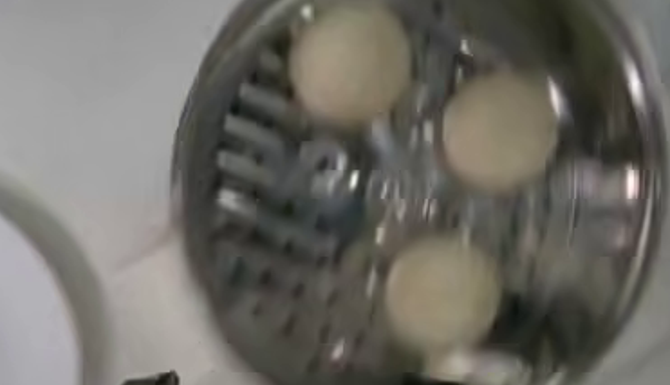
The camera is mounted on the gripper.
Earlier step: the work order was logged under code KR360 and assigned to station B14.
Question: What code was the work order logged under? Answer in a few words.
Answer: KR360

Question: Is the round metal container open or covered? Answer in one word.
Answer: Open

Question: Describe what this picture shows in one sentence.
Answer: A blurry view from above of a shiny round metal container with pale round items in it, on a light surface.

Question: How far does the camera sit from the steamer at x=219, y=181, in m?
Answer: 0.371 m

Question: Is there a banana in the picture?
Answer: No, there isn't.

